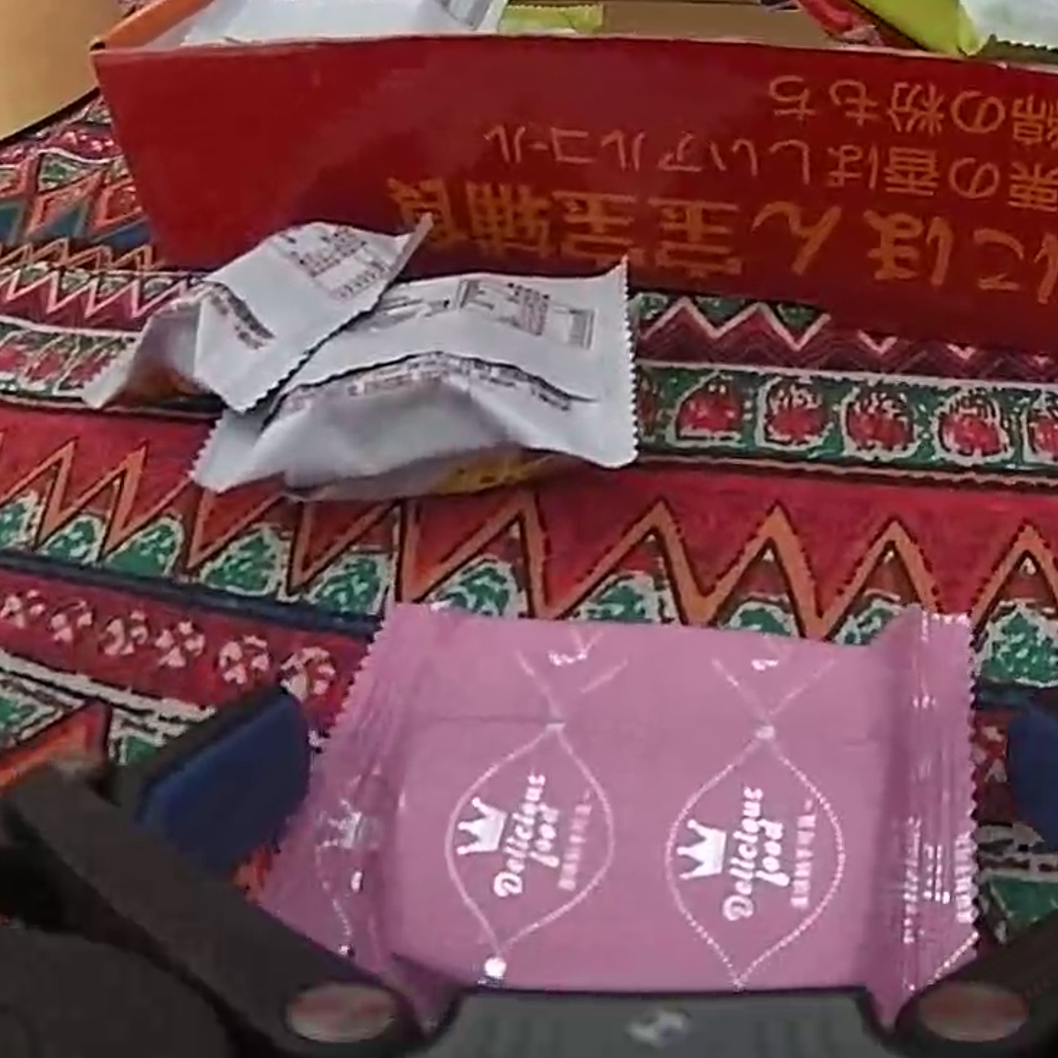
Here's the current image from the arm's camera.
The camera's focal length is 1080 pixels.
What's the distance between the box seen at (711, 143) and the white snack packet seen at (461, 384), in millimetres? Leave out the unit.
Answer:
73
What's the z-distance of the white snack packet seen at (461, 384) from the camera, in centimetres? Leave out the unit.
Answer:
18.2
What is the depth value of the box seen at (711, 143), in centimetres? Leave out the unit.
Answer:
21.1
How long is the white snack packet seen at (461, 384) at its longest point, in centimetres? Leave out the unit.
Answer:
6.8
